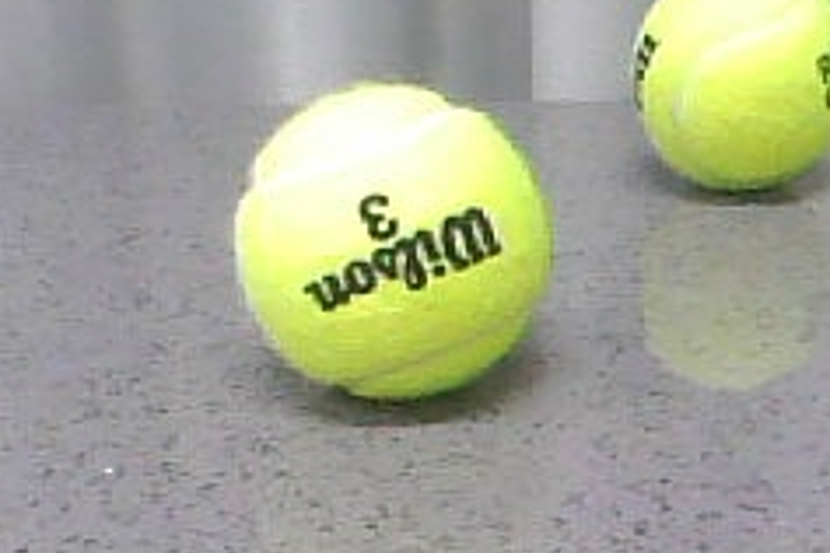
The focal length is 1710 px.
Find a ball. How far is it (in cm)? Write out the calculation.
Pixel: (390, 239)
Edges: (236, 243), (551, 243)
Span in the image = 551 - 236 = 315 px
Actual span ≈ 6.7 cm
Distance = focal length * actual span / span in the image = 1710 * 6.7 / 315 = 36.4 cm
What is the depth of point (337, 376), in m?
0.365
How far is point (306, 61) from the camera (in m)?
0.630
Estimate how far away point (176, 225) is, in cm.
50.5
